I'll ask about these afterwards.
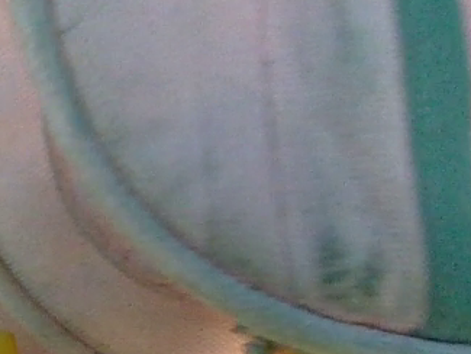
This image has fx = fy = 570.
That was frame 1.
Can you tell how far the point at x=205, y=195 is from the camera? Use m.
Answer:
0.076 metres from the camera.
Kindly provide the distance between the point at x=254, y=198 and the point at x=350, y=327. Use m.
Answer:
Roughly 0.020 metres.
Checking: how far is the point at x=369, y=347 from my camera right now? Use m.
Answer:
I'd say 0.073 metres.
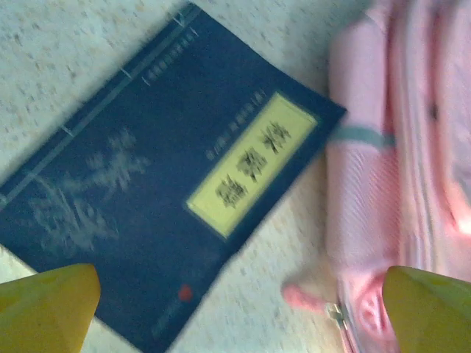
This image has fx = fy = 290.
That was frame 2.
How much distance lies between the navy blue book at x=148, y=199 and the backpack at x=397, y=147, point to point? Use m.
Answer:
0.162 metres
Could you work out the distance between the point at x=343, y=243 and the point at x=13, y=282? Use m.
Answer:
~0.167 metres
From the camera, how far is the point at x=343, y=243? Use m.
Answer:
It's about 0.182 metres away.
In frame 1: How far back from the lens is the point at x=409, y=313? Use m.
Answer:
Close to 0.076 metres.
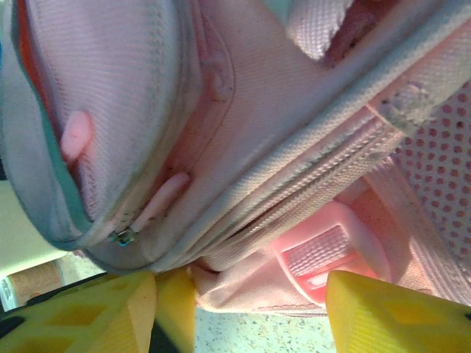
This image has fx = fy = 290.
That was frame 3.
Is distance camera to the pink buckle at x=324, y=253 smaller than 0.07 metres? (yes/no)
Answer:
No
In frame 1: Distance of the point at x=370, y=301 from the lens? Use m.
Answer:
I'd say 0.077 metres.
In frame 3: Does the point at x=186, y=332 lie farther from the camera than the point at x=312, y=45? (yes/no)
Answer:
Yes
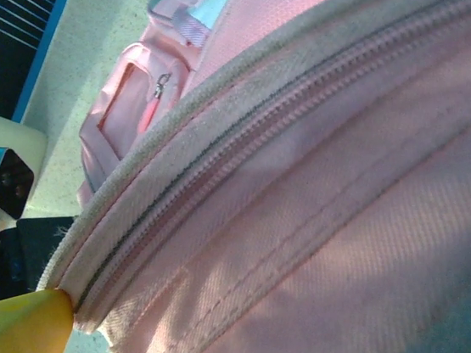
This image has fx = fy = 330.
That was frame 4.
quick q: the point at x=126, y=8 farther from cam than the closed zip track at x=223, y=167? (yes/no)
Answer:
Yes
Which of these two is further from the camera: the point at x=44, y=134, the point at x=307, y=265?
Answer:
That's the point at x=44, y=134.
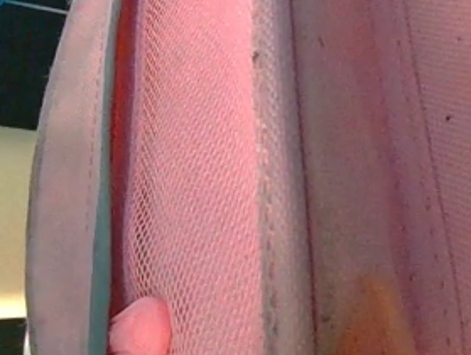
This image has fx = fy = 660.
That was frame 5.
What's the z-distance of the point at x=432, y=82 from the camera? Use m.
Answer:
It's 0.104 metres away.
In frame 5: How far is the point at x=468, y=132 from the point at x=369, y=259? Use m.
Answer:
My estimate is 0.025 metres.
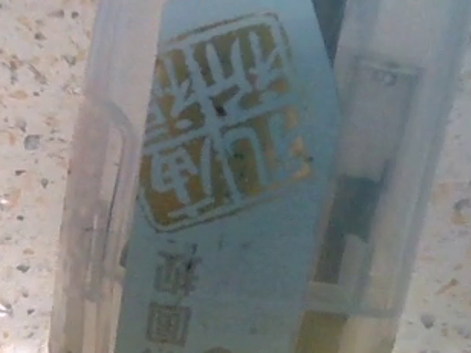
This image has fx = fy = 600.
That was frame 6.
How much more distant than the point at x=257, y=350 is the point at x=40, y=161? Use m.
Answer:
Roughly 0.045 metres farther from the camera.
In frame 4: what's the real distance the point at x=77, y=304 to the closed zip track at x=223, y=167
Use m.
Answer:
Roughly 0.057 metres in a straight line.
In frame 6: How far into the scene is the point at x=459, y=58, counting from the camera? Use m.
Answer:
0.117 metres or so.
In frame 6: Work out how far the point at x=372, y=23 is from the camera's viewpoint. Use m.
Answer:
The depth is 0.079 metres.
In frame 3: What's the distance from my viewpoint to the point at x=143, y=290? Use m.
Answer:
0.083 metres.
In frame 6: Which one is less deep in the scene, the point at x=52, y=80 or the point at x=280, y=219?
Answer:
The point at x=280, y=219 is in front.
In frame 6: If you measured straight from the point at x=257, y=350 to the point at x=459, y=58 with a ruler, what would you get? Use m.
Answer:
About 0.072 metres apart.
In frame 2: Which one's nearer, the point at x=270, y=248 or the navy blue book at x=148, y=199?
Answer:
The navy blue book at x=148, y=199, by the look of it.
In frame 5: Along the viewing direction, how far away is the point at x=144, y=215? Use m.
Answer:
Approximately 0.119 metres.
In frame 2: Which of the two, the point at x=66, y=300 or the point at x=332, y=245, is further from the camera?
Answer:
the point at x=332, y=245
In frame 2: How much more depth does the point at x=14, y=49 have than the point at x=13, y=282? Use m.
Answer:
0.091 metres behind.
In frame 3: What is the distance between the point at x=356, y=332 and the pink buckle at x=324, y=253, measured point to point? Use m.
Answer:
Close to 0.031 metres.
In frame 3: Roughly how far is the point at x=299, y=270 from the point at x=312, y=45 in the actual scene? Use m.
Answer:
Around 0.073 metres, point to point.
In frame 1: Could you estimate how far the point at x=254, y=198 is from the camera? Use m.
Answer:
It's 0.076 metres away.
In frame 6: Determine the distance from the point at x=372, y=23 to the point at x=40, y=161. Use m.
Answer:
The distance is about 0.075 metres.
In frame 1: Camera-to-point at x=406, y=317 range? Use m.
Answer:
Roughly 0.076 metres from the viewpoint.
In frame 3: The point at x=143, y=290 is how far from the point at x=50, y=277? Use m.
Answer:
Around 0.436 metres.
